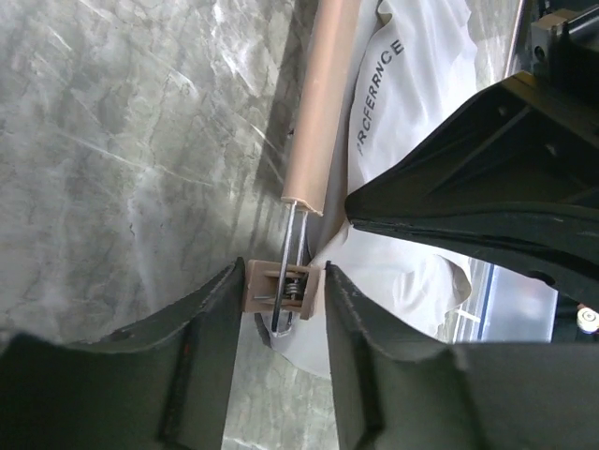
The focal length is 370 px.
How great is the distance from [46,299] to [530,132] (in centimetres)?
16.7

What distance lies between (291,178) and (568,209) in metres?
0.088

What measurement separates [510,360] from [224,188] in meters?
0.127

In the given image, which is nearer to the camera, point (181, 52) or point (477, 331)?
point (181, 52)

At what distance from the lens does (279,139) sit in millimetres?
166

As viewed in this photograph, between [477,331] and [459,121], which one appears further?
[477,331]

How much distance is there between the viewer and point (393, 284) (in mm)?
250

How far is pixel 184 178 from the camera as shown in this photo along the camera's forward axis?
0.134 m

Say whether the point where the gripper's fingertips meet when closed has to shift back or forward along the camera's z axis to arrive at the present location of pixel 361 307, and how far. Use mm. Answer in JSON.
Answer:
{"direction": "back", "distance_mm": 54}

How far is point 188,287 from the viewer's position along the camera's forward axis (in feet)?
0.454

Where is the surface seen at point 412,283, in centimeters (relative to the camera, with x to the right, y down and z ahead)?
(8.4, 4.2, 27.1)

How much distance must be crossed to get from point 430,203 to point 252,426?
12.6 centimetres

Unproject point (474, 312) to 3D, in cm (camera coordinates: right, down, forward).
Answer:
(18.2, 8.8, 37.7)

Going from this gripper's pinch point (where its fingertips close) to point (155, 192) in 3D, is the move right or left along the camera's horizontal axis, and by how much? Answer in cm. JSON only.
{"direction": "left", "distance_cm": 4.3}

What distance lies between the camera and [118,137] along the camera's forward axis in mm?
116

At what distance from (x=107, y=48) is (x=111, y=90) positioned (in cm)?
1.3

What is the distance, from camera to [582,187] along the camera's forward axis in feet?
0.372

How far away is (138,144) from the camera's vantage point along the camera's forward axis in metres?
0.121

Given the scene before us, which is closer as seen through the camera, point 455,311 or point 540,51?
point 540,51

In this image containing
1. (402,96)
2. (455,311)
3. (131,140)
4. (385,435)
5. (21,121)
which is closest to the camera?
(385,435)

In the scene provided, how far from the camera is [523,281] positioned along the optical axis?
0.511 meters

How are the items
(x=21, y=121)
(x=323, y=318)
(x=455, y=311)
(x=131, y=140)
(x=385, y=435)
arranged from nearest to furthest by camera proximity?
(x=385, y=435), (x=21, y=121), (x=131, y=140), (x=323, y=318), (x=455, y=311)

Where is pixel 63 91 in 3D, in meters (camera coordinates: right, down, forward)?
(-0.068, -0.039, 0.104)

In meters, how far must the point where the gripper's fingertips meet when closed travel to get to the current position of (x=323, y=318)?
0.059

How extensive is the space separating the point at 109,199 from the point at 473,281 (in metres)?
0.355

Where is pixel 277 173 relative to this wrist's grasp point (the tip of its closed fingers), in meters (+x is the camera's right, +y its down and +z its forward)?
(-0.003, -0.042, 0.017)

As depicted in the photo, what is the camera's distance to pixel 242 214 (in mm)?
154
